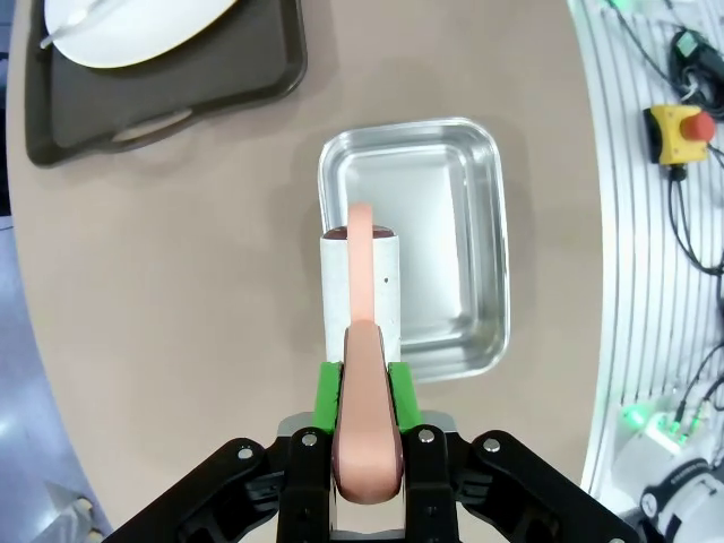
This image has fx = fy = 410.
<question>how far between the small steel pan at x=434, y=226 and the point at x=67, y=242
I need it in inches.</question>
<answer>Approximately 13.8 inches</answer>
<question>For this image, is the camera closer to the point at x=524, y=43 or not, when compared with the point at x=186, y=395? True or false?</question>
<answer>True</answer>
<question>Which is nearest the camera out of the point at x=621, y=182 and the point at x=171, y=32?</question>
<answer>The point at x=171, y=32</answer>
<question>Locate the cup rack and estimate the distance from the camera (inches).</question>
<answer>Can't see any cup rack</answer>
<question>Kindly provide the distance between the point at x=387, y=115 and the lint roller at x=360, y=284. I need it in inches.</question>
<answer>Approximately 7.9 inches</answer>
